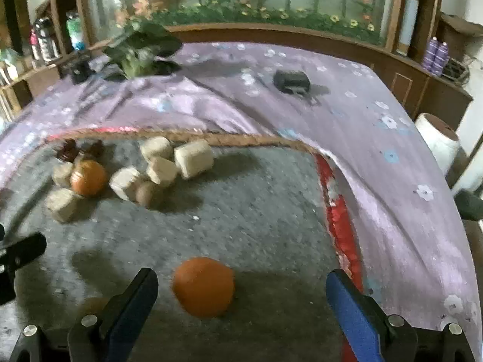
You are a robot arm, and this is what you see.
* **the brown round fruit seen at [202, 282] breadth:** 1.3 in
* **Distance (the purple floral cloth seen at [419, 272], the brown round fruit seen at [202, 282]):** 6.7 in
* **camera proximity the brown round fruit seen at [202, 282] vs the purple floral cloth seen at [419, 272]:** the brown round fruit
